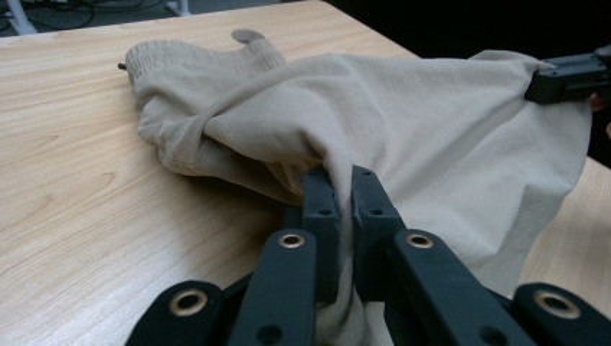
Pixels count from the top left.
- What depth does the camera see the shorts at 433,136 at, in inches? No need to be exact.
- 6 in
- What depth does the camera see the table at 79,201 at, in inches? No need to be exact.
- 9 in
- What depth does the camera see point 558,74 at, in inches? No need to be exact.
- 8 in
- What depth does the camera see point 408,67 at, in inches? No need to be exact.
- 7 in
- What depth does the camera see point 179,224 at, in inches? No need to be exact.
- 9 in
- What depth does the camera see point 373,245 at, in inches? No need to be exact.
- 3 in
